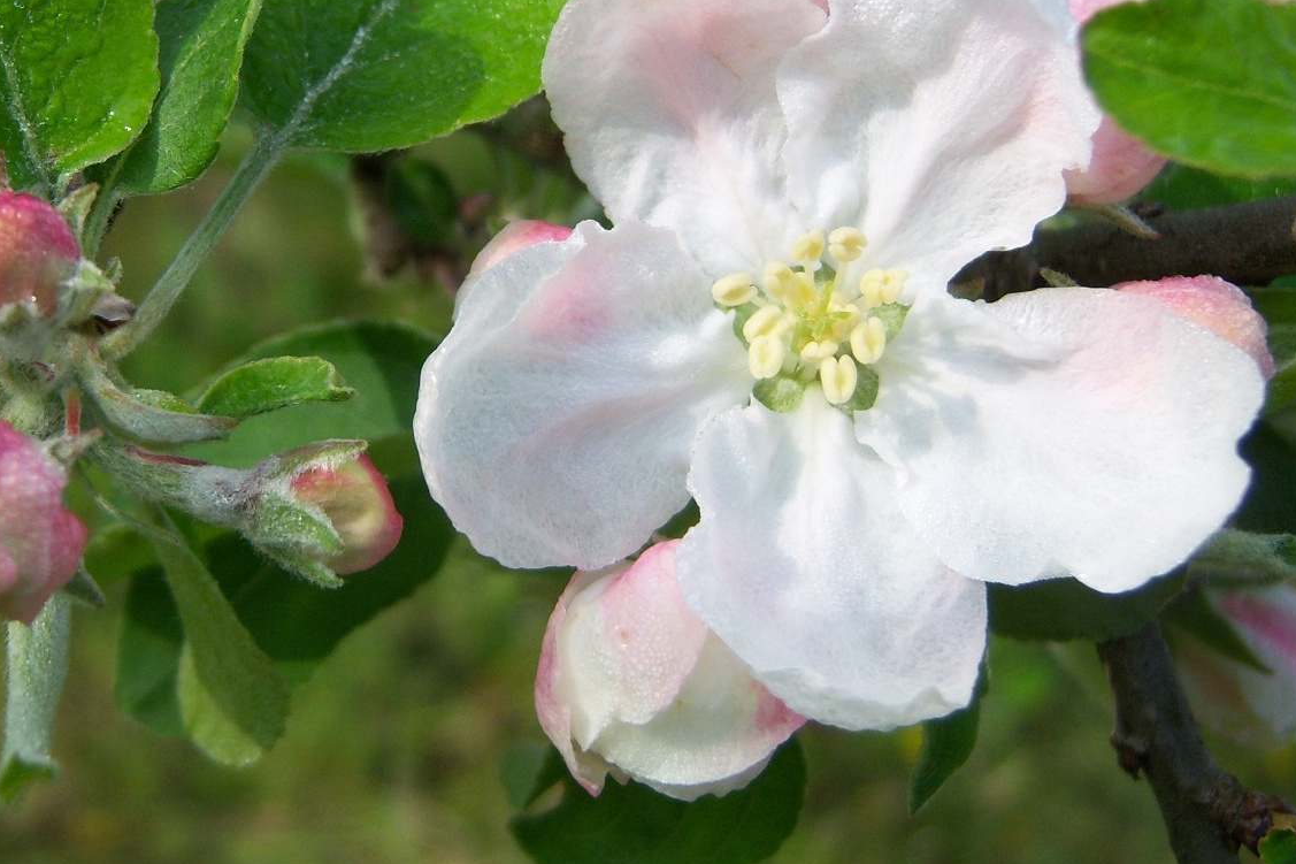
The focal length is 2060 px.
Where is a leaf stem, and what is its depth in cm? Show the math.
Location: (199, 244)
Opposite edges: (113, 359), (283, 131)
Span in pixels = sqrt((283 - 113)^2 + (359 - 131)^2) = 284 px
True span ≈ 1.7 cm
Distance from the camera = focal length * true span / span in pixels = 2060 * 1.7 / 284 = 12.3 cm
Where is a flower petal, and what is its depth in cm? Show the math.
Location: (1065, 435)
Opposite edges: (857, 417), (1237, 443)
Span in pixels = sqrt((1237 - 857)^2 + (443 - 417)^2) = 381 px
True span ≈ 2.1 cm
Distance from the camera = focal length * true span / span in pixels = 2060 * 2.1 / 381 = 11.4 cm
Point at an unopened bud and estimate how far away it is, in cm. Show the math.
Location: (652, 687)
Opposite edges: (559, 604), (756, 777)
Span in pixels = sqrt((756 - 559)^2 + (777 - 604)^2) = 262 px
True span ≈ 1.4 cm
Distance from the camera = focal length * true span / span in pixels = 2060 * 1.4 / 262 = 11.0 cm
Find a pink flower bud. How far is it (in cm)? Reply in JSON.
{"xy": [1084, 1], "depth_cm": 11.1}
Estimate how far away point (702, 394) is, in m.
0.120
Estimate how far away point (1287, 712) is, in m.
0.144
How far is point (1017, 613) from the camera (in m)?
0.124
